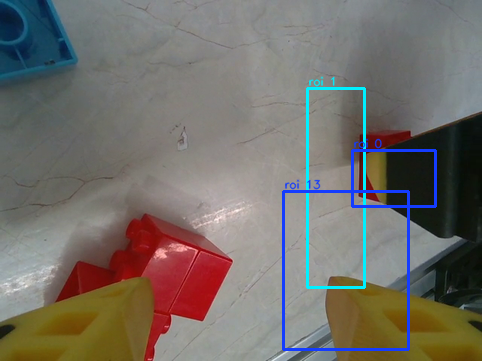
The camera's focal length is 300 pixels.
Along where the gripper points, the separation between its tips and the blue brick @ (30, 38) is 1.5 inches.
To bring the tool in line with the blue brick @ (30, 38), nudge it left.
